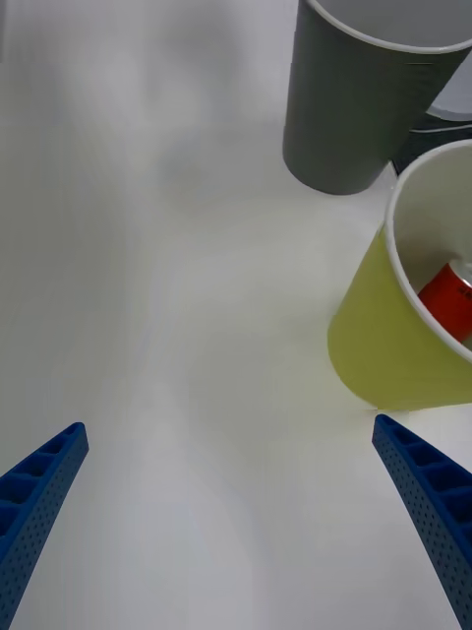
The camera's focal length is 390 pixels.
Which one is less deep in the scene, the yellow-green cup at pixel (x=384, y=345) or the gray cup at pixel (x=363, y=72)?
yellow-green cup

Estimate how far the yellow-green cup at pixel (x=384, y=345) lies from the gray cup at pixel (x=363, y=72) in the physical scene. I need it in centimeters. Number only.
27.6

